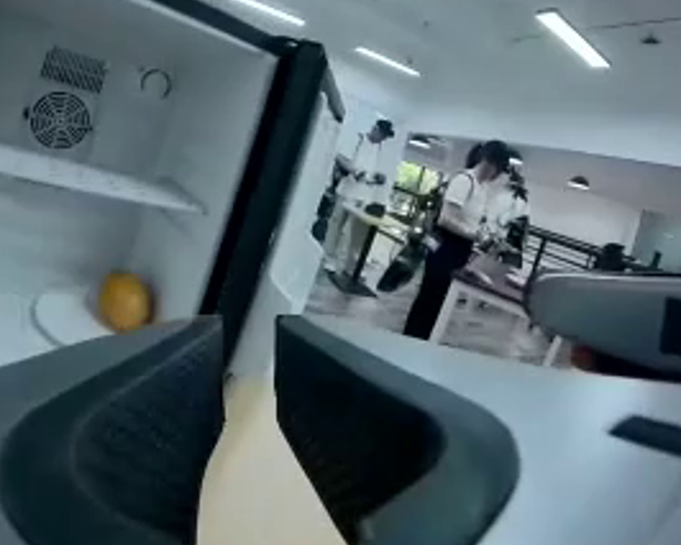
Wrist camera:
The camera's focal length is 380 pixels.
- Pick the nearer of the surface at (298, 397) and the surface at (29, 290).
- Out of the surface at (298, 397) and the surface at (29, 290), closest to the camera is the surface at (298, 397).
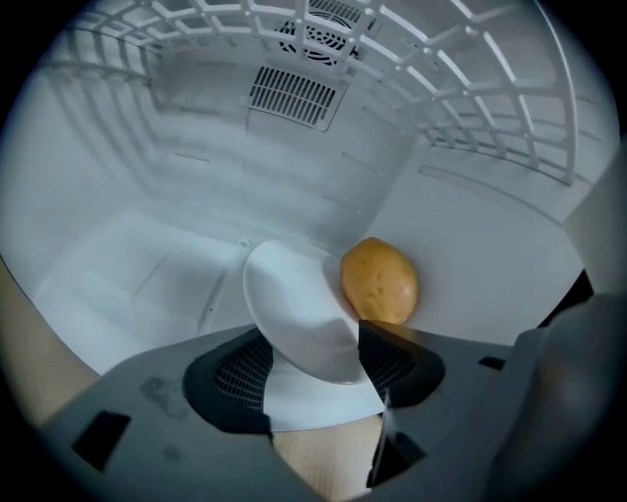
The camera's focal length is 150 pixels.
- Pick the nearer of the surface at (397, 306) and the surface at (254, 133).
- Out of the surface at (397, 306) and the surface at (254, 133), closest to the camera is the surface at (397, 306).
